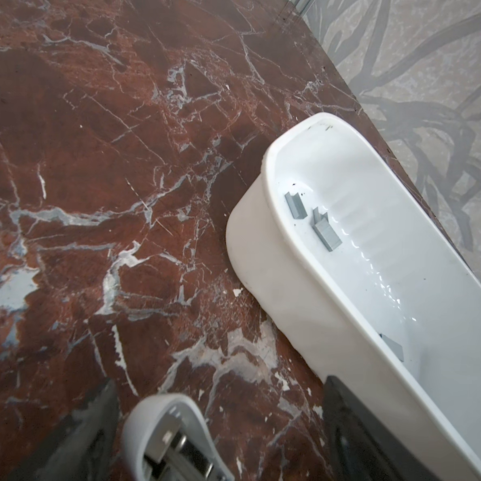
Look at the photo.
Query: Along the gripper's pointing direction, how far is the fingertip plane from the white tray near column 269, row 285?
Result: 68 millimeters.
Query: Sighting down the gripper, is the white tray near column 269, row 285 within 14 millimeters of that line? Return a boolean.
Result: False
